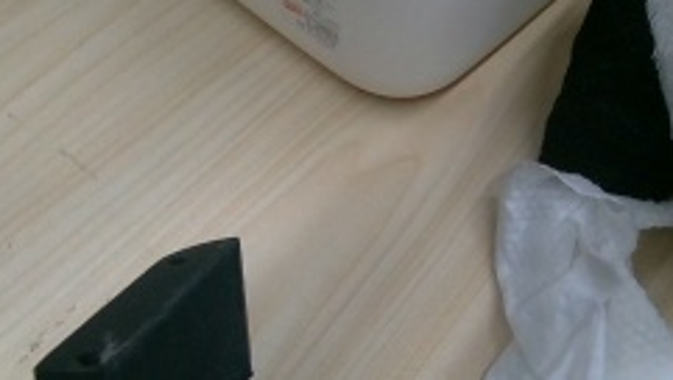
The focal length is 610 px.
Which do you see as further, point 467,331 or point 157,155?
point 157,155

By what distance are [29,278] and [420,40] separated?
0.481 ft

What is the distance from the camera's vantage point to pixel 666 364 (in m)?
0.170

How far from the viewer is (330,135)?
0.231 m

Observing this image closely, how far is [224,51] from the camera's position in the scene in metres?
0.254

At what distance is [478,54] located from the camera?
22.7cm

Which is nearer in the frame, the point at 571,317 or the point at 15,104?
the point at 571,317

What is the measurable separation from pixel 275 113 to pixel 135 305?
0.164 metres

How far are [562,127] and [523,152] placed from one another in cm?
3.6

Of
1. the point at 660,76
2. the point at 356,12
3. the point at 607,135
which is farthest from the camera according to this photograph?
the point at 356,12

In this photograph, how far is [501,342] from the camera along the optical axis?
0.188 metres

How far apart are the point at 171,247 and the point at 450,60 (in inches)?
4.51

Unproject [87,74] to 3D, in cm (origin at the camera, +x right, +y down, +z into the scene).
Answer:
(-9.2, -4.3, 25.1)

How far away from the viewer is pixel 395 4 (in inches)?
7.23

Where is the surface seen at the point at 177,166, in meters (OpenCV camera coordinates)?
(-0.055, -0.008, 0.228)

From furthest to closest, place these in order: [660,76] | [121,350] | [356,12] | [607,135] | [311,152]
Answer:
[311,152], [356,12], [607,135], [660,76], [121,350]

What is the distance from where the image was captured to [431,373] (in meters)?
0.184

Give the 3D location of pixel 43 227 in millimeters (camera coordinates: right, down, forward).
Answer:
(-95, 13, 219)

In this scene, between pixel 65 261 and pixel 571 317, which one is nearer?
pixel 571 317

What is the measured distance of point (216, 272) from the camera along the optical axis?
0.090 m

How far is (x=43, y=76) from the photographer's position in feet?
0.825

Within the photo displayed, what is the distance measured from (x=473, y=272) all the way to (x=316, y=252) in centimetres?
5.3

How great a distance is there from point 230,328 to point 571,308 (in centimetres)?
11.8
